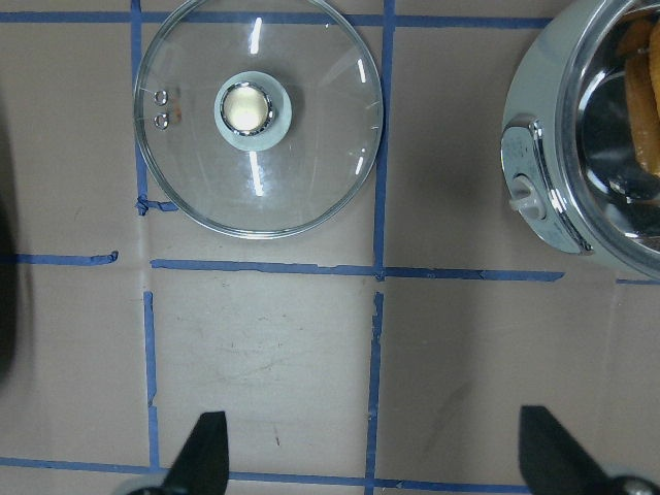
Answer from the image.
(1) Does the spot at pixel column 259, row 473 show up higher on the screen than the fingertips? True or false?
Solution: False.
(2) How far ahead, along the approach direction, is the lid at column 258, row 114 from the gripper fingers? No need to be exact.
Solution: ~25 cm.
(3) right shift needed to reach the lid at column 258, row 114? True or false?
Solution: False.
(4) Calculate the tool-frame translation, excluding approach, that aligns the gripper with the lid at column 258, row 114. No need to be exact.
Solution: 7 cm to the left and 14 cm up.
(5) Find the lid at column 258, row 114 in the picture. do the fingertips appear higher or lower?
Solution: Lower.
